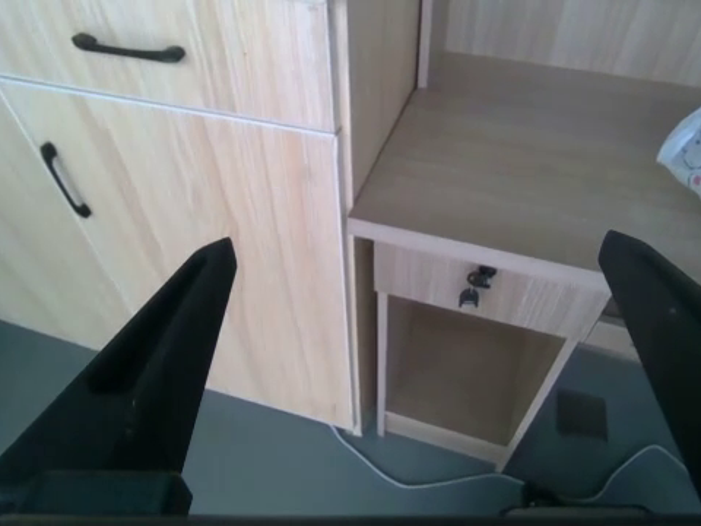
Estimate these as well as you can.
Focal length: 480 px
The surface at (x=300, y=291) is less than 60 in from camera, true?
yes
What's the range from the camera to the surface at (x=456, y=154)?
Depth: 62.9 cm.
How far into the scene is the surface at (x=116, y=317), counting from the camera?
Depth: 96.7 cm.
